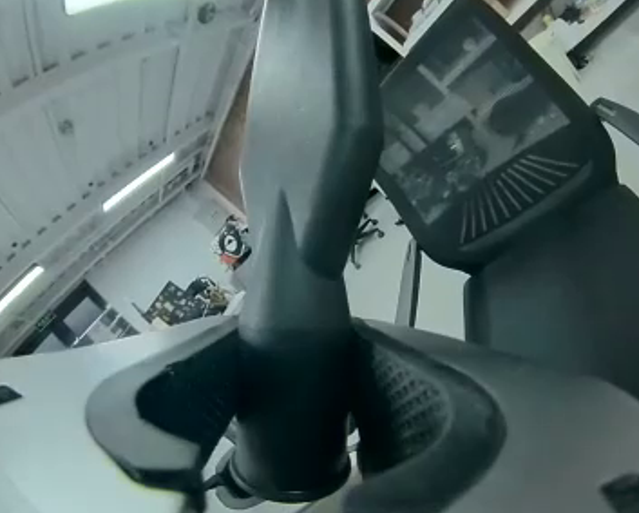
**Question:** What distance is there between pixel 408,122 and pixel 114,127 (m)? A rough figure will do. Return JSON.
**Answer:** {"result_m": 3.4}

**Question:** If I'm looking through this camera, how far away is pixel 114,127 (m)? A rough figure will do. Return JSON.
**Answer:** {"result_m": 2.5}

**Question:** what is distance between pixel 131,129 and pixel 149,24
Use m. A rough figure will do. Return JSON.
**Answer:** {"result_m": 1.5}

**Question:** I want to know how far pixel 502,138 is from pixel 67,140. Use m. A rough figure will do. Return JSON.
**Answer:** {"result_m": 3.4}

